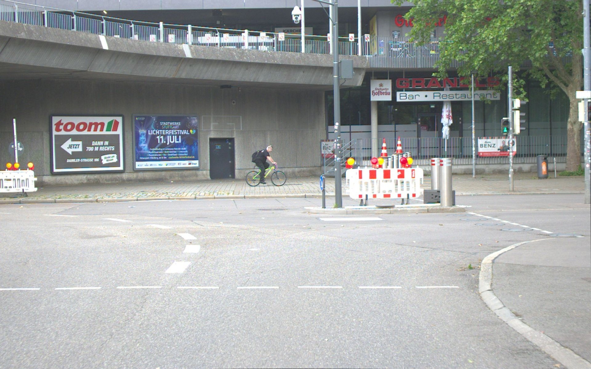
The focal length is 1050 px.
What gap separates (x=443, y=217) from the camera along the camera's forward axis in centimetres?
2659

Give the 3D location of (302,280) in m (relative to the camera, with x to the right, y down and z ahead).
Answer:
(0.11, 1.25, 13.22)

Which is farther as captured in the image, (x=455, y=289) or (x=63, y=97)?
(x=63, y=97)

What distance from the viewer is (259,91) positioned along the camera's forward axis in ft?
182

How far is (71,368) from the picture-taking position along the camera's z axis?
766 cm

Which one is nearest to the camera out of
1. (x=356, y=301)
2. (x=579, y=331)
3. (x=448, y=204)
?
(x=579, y=331)

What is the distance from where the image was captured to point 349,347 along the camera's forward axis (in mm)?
8612

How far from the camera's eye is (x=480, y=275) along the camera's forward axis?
1390 cm

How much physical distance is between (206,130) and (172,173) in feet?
9.38

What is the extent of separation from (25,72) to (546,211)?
82.2ft

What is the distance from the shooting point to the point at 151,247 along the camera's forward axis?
59.6ft

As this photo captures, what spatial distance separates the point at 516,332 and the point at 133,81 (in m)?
43.0

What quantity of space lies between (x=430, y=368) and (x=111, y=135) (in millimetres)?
43665

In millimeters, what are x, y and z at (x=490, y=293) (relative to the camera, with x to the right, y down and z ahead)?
(2263, 1286, 12097)

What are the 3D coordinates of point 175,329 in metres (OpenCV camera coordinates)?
(-1.05, 1.32, 9.39)

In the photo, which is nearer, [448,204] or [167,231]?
[167,231]

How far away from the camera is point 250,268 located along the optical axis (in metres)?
14.7

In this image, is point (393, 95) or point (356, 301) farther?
point (393, 95)

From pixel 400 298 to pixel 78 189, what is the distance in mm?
35104

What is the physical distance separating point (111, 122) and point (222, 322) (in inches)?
1626

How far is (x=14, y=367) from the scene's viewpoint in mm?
7731

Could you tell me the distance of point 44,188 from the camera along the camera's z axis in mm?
40664

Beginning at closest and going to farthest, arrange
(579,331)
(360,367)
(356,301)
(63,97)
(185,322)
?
(360,367), (579,331), (185,322), (356,301), (63,97)
